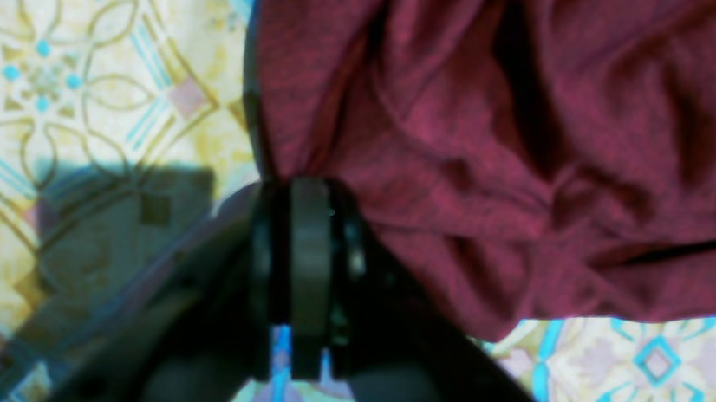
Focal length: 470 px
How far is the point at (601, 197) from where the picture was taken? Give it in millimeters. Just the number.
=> 139
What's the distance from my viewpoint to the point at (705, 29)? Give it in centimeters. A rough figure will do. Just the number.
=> 14
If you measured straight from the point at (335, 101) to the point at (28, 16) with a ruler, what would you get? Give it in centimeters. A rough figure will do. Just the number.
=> 7
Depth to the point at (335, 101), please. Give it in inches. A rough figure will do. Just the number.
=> 4
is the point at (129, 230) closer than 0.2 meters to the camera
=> Yes.
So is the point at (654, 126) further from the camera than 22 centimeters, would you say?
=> No.
